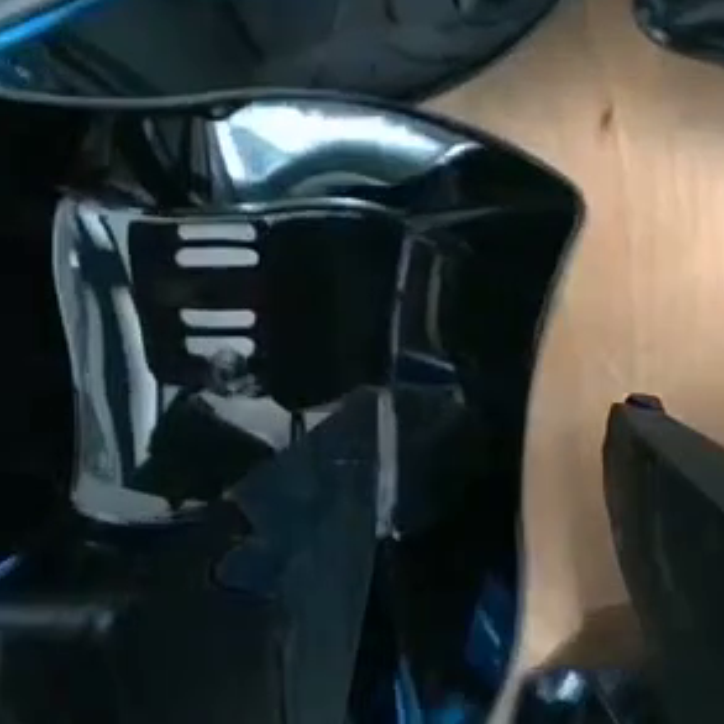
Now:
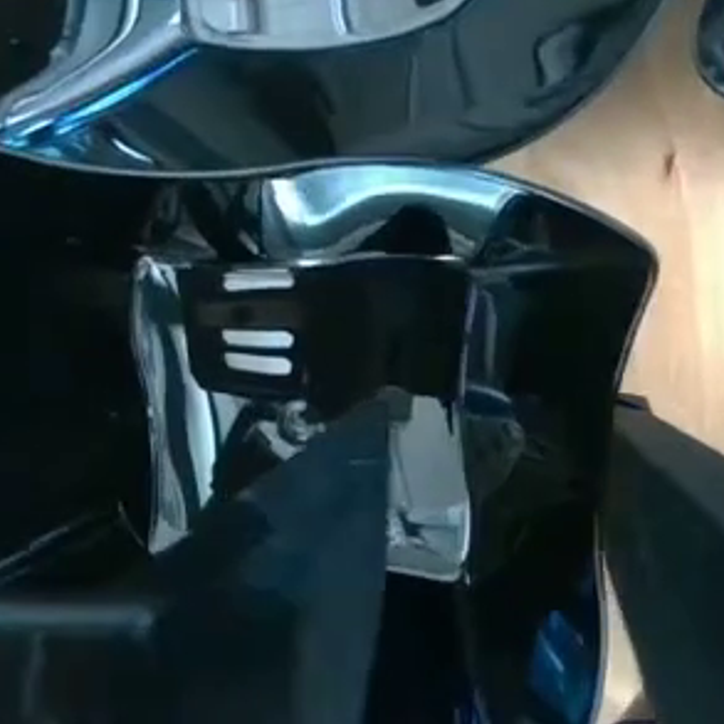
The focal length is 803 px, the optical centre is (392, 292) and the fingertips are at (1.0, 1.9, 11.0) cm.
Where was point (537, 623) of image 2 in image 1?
[475, 598]
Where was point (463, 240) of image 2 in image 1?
[400, 187]
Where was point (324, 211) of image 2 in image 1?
[264, 155]
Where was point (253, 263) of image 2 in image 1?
[191, 210]
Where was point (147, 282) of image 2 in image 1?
[73, 226]
